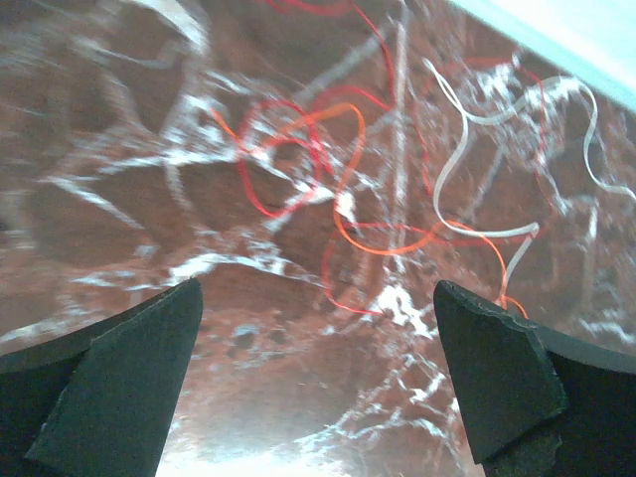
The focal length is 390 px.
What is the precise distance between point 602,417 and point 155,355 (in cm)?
10.4

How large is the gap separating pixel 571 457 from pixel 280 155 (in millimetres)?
269

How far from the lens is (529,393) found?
84 millimetres

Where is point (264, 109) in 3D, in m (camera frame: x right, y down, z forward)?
(-0.042, -0.101, 0.300)

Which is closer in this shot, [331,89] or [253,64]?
[253,64]

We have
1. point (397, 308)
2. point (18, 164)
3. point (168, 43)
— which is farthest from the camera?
point (397, 308)

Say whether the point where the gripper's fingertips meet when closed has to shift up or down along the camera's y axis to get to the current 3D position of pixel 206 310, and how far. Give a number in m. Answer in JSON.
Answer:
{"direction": "down", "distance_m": 0.034}

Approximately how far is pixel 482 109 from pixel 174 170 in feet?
0.98

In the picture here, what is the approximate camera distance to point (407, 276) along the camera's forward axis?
0.35 m

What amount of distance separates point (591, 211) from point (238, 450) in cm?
45.8

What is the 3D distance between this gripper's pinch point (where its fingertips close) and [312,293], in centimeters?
17.1

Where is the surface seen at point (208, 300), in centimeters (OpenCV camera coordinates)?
(-8.2, 4.5, 28.7)

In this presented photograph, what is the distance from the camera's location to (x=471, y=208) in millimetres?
382

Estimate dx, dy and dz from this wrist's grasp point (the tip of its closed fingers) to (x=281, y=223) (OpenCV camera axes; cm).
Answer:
(-2.3, -3.1, 15.8)

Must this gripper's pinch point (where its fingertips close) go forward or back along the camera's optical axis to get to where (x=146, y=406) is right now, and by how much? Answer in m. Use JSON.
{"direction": "back", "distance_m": 0.046}

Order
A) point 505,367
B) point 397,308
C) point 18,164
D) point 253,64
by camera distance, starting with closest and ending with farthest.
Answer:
point 505,367 < point 18,164 < point 253,64 < point 397,308

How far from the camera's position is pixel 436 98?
0.36m

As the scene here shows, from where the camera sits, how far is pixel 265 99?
0.30 metres

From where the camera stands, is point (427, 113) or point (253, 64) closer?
point (253, 64)

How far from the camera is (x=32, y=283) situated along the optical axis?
24.4cm

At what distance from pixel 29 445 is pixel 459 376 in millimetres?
112

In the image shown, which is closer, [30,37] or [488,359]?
[488,359]

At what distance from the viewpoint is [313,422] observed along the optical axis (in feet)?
1.05

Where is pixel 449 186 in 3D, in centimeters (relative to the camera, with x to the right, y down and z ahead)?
(12.5, -5.1, 37.1)

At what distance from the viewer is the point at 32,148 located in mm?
243

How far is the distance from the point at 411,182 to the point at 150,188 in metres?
0.22

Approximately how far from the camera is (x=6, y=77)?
0.778ft
